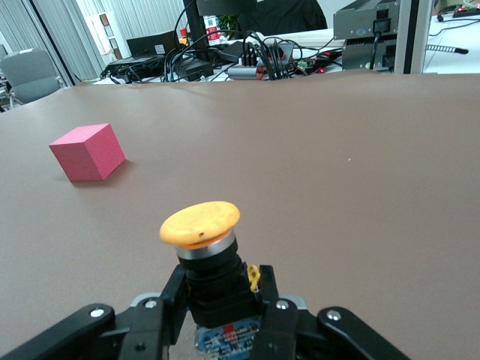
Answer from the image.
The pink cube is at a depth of 37 cm.
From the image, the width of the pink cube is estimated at 8 cm.
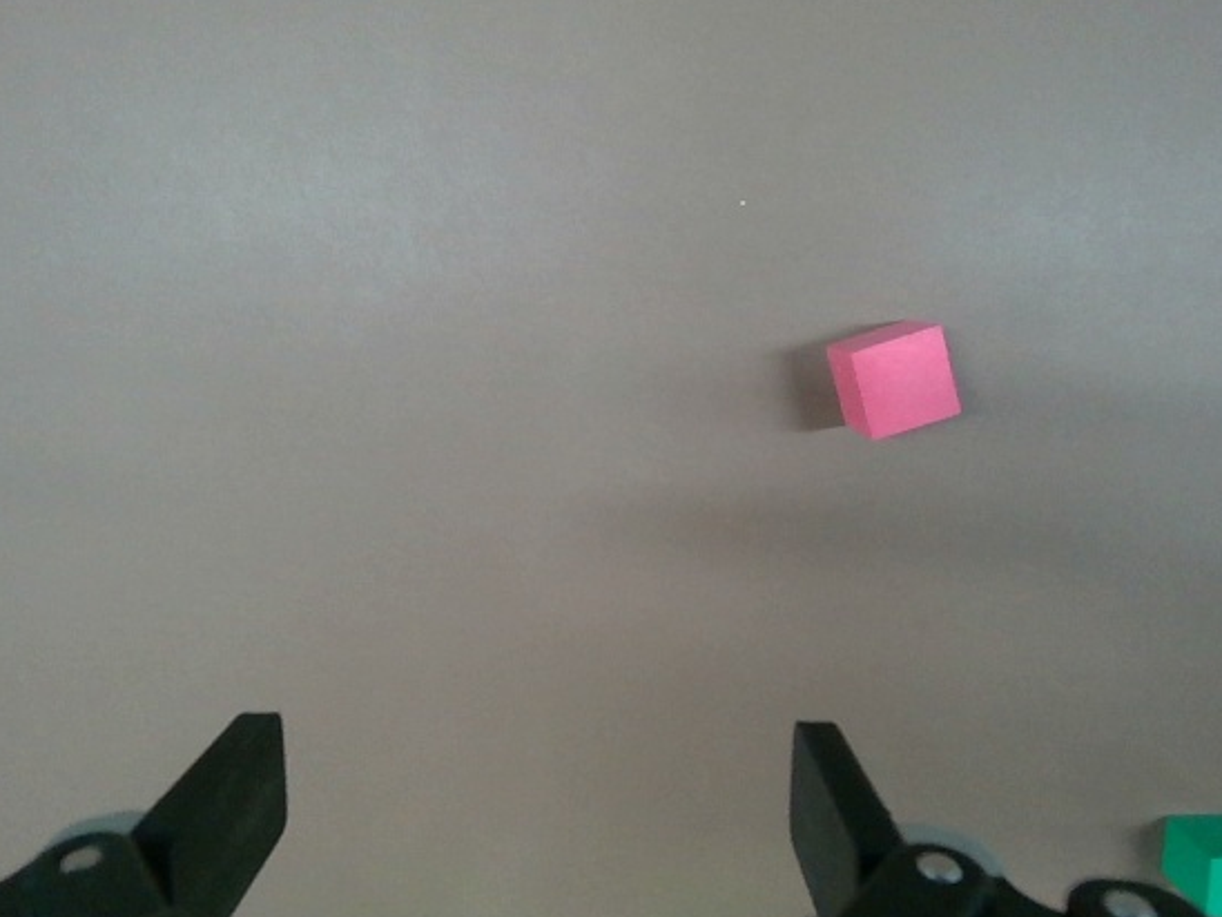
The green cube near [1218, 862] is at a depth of 62 cm.
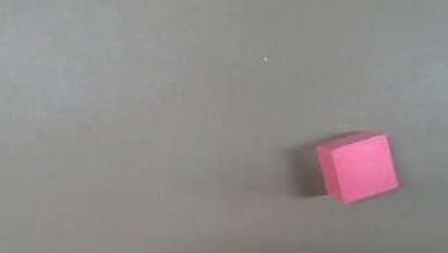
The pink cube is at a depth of 56 cm.
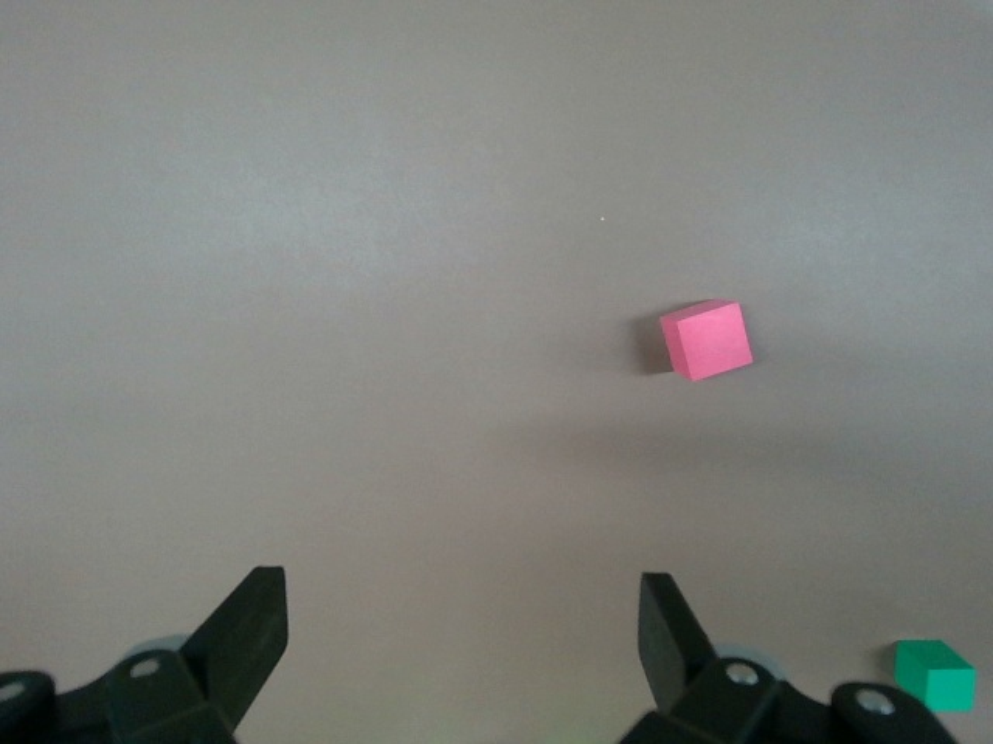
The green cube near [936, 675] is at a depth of 63 cm.
